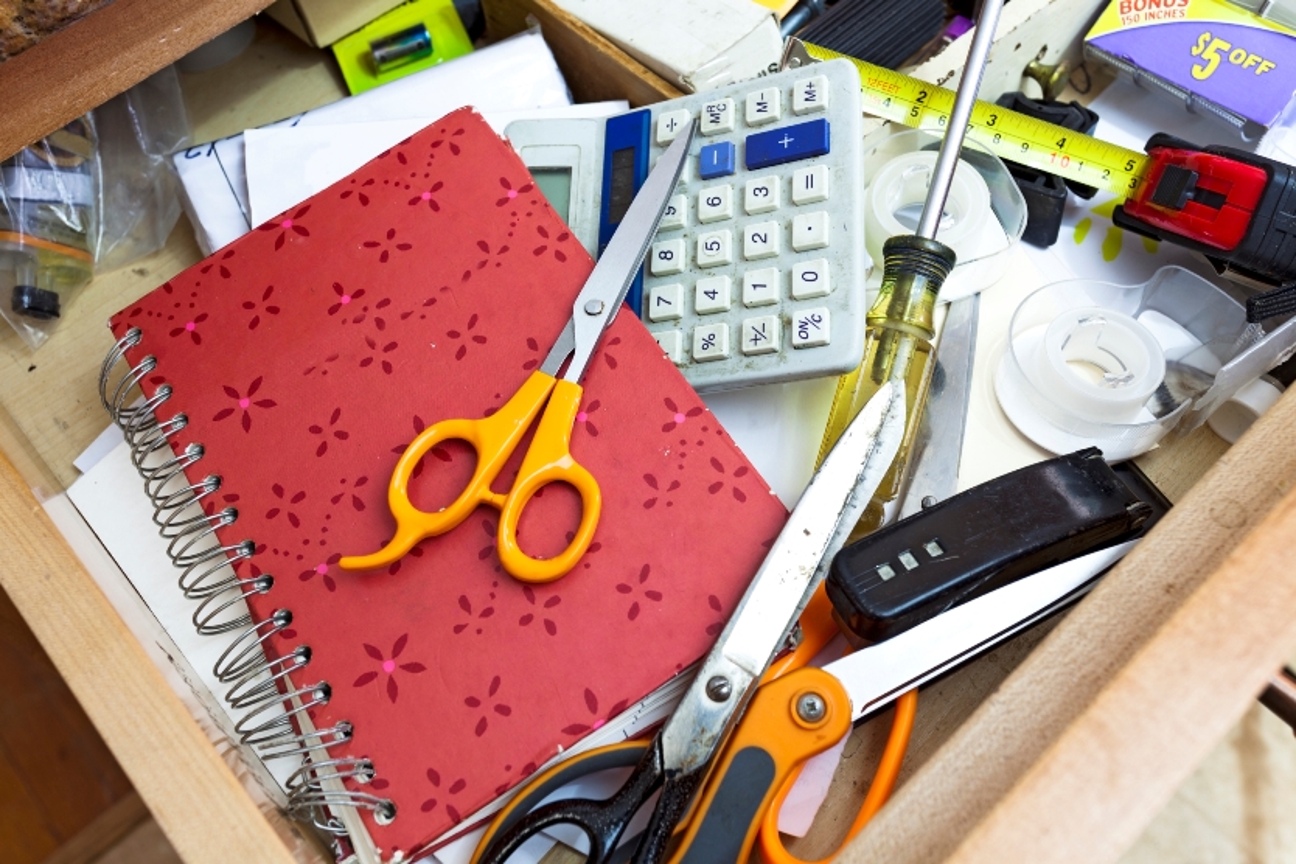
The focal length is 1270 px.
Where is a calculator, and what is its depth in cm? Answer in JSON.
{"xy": [754, 229], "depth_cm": 45.9}
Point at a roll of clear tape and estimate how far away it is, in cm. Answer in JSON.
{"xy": [954, 219], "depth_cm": 49.6}
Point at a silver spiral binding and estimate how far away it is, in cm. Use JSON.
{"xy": [226, 599], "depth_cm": 43.2}
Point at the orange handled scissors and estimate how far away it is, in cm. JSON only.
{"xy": [536, 403], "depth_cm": 41.8}
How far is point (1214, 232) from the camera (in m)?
0.46
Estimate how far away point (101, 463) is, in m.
0.45
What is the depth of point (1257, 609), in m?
0.33
